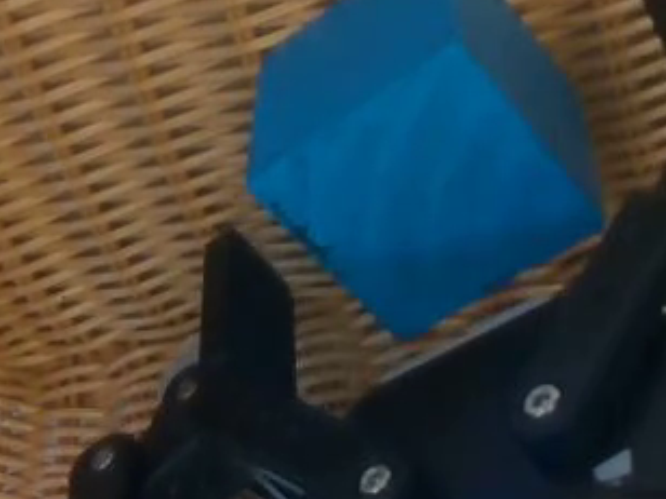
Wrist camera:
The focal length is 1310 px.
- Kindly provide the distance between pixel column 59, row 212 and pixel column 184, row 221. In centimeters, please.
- 3.0 cm or so.
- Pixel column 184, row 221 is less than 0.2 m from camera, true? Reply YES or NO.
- NO.
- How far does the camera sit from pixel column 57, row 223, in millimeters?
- Somewhere near 315 mm.
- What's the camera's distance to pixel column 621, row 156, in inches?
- It's 11.9 in away.
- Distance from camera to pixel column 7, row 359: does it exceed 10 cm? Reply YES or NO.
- YES.
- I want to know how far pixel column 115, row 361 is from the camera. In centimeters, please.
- Estimated at 33.7 cm.
